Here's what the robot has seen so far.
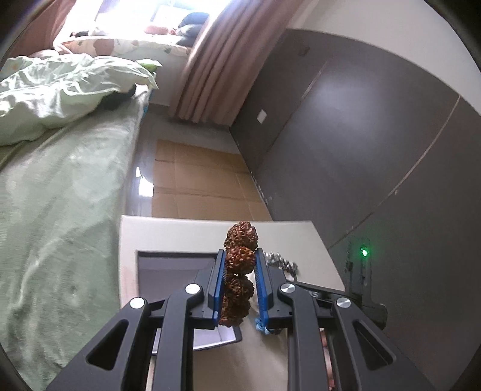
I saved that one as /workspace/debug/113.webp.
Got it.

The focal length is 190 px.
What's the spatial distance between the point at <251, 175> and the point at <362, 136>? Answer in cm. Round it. 86 cm
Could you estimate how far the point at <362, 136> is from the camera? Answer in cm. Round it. 64 cm
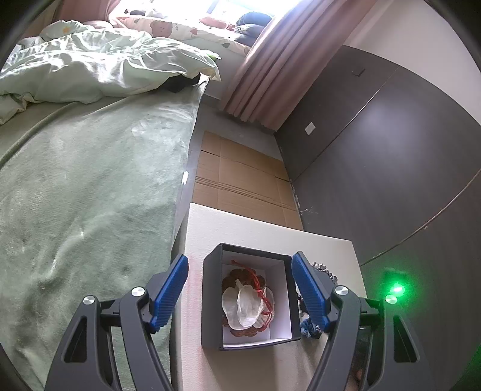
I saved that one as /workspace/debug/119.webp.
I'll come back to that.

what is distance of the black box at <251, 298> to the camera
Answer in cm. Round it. 20 cm
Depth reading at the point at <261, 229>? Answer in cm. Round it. 32 cm
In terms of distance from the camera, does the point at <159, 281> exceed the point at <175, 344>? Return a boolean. false
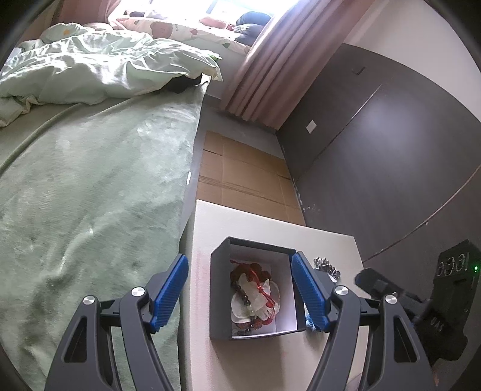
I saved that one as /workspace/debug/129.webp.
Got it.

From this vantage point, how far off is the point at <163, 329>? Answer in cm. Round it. 17 cm
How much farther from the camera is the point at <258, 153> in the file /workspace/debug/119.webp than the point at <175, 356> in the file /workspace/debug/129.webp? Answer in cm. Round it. 124 cm
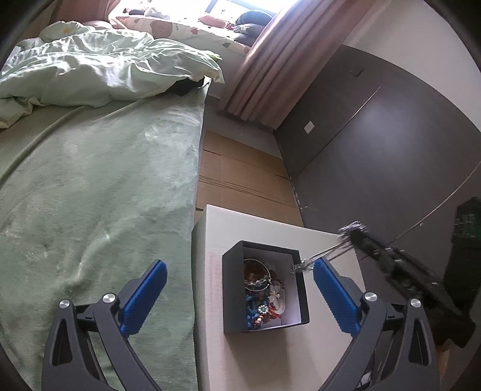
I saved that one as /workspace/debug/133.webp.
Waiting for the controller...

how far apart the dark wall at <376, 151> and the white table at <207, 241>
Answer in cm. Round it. 96 cm
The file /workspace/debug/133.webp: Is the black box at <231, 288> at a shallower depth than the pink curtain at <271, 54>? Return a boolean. true
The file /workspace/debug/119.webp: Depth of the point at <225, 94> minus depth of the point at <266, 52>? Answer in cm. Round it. 31 cm
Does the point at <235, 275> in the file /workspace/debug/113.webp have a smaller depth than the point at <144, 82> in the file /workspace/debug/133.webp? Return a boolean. true
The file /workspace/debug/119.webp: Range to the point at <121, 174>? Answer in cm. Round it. 25 cm
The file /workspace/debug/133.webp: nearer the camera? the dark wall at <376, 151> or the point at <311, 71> the dark wall at <376, 151>
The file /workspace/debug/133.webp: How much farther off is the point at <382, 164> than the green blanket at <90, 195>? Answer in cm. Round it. 50 cm
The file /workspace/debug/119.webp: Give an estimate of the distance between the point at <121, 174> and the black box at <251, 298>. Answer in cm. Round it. 26 cm
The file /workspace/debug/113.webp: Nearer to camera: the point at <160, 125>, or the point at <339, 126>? the point at <339, 126>
